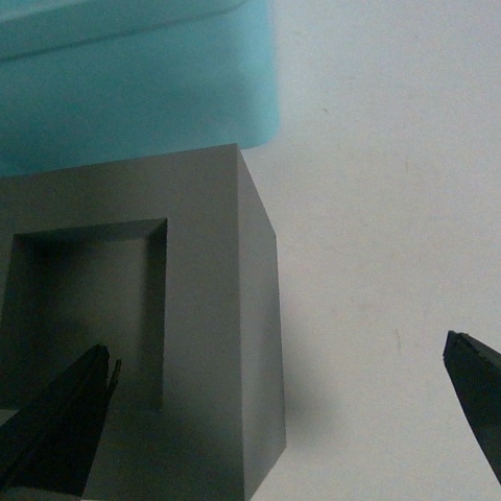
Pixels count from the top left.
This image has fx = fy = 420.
(1) Measure how far the gray cube at pixel x=205, y=209 is from the gripper's fingertips. (Unit: cm) Round it. Tell me briefly.
Solution: Roughly 4 cm.
